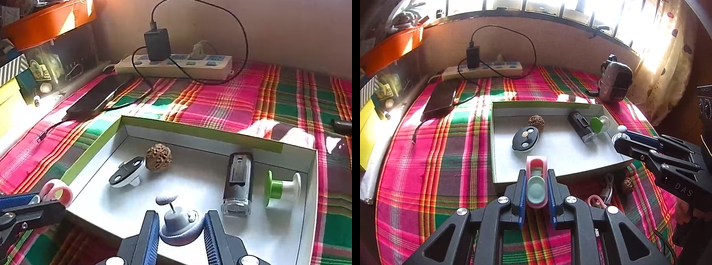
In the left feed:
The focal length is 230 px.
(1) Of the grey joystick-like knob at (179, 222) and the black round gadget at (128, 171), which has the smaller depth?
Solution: the grey joystick-like knob
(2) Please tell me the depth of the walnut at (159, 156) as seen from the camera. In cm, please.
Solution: 24.3 cm
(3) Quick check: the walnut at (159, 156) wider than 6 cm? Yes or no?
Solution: no
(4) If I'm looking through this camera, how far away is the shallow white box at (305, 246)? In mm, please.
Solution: 156 mm
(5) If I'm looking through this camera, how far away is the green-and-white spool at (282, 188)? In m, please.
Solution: 0.191 m
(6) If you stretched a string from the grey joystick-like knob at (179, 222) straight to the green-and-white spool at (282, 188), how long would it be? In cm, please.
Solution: 12.1 cm
